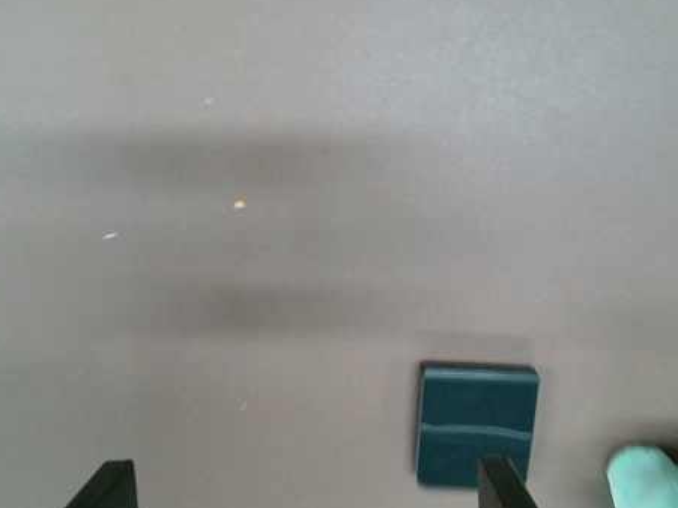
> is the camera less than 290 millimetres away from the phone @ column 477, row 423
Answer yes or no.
no
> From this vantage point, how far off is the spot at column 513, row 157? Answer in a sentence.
The spot at column 513, row 157 is at a depth of 32.9 centimetres.
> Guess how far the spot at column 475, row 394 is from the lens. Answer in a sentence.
Seen from the camera, the spot at column 475, row 394 lies at a depth of 35.6 centimetres.
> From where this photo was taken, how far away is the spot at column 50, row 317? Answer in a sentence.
From the viewpoint of this photo, the spot at column 50, row 317 is 36.9 centimetres away.
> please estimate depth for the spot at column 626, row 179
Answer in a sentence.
The distance between the lens and the spot at column 626, row 179 is 32.8 centimetres.
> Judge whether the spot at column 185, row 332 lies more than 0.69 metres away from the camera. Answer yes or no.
no
